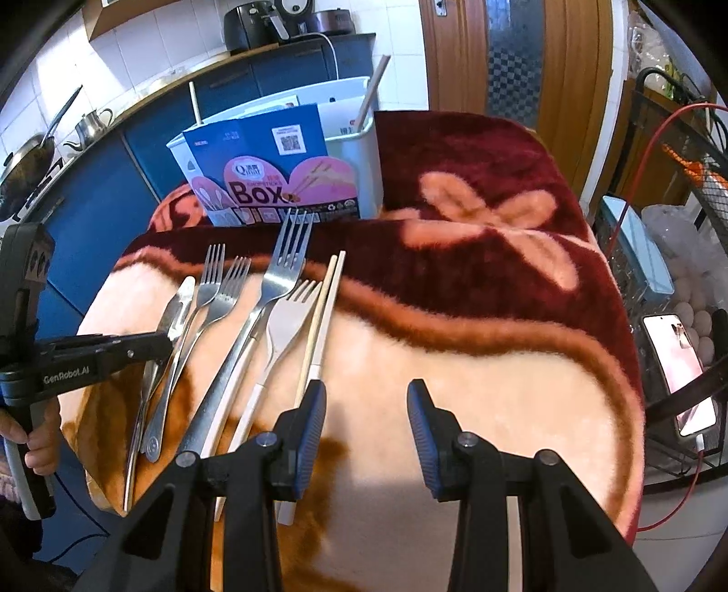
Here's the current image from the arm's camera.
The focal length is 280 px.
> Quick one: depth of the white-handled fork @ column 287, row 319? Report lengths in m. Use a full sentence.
In camera coordinates, the white-handled fork @ column 287, row 319 has a depth of 0.169 m.
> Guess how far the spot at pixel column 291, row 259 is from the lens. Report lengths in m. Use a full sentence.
The spot at pixel column 291, row 259 is at a depth of 0.189 m.
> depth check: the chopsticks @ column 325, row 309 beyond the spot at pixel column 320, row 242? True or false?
false
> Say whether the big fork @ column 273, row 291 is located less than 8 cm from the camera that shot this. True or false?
false
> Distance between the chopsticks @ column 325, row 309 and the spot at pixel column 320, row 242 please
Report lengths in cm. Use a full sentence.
The distance separating the chopsticks @ column 325, row 309 and the spot at pixel column 320, row 242 is roughly 6.8 cm.
